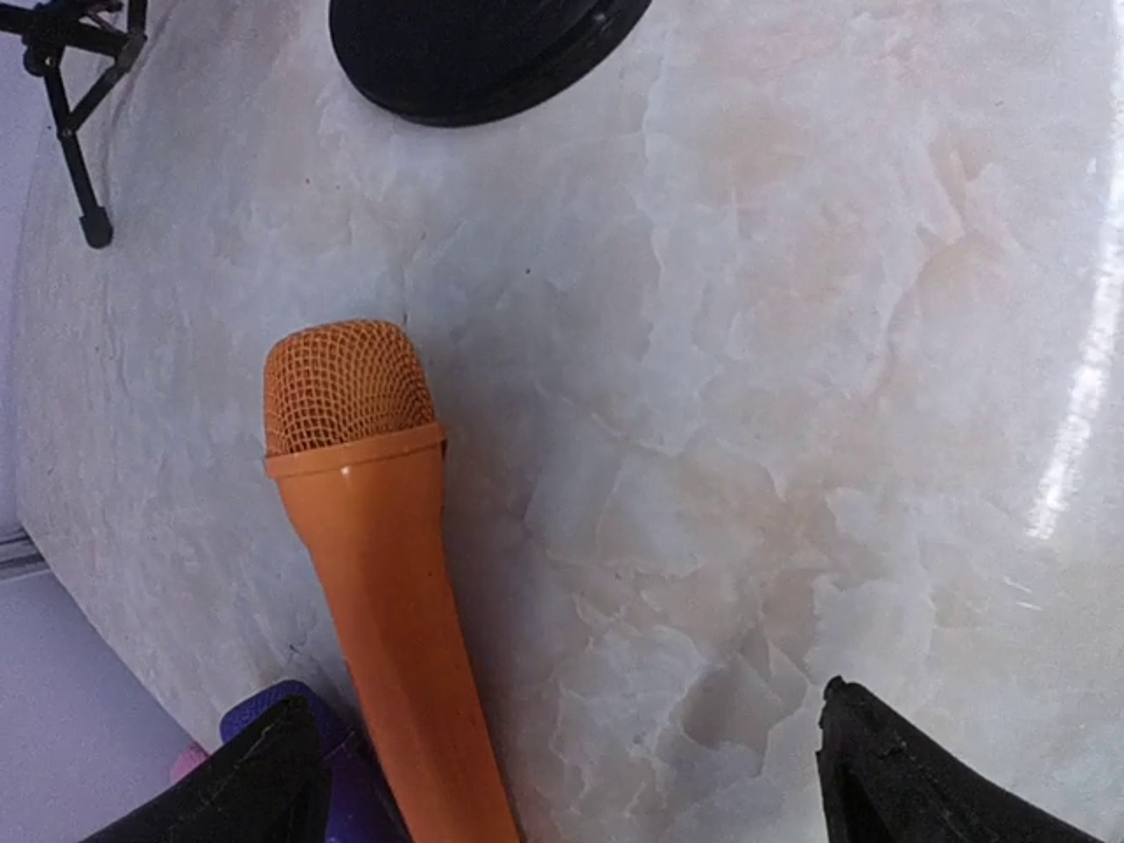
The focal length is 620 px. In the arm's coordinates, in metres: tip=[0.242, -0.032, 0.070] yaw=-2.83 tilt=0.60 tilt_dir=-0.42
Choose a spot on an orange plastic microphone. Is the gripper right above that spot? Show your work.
Orange plastic microphone: pixel (353, 429)
Where the gripper would land: (680, 607)
Gap right in the picture ≈ -0.062 m
Gap up in the picture ≈ 0.047 m
Picture right, in the arm's axes = (cos(yaw), sin(yaw)) = (cos(-2.83), sin(-2.83)) = (-0.952, -0.307)
Picture up, in the arm's axes = (-sin(yaw), cos(yaw)) = (0.307, -0.952)
Move = gap right * picture right + gap up * picture up = -0.062 * (-0.952, -0.307) + 0.047 * (0.307, -0.952) = (0.073, -0.026) m
New position = tip + move = (0.242, -0.032) + (0.073, -0.026) = (0.315, -0.058) m
Length of the move = sqrt(0.073^2 + (-0.026)^2) = 0.077 m
Lined up (within 0.02 m)? 0.077 >= 0.02, so no
